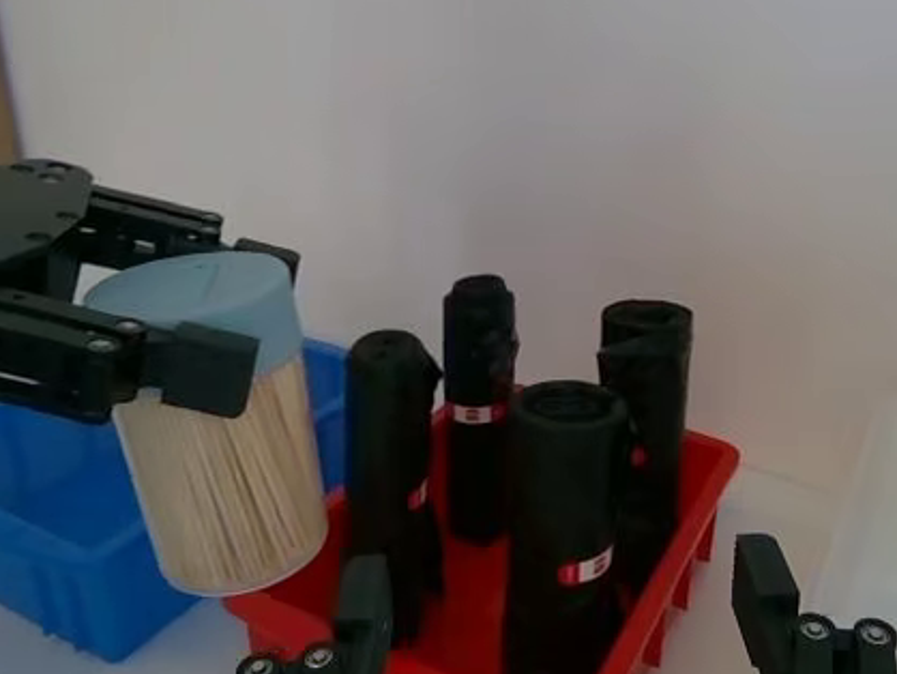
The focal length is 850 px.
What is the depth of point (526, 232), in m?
0.622
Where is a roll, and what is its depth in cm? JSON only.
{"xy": [571, 436], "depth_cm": 32.7}
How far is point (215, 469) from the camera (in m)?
0.202
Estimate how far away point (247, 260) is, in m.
0.218
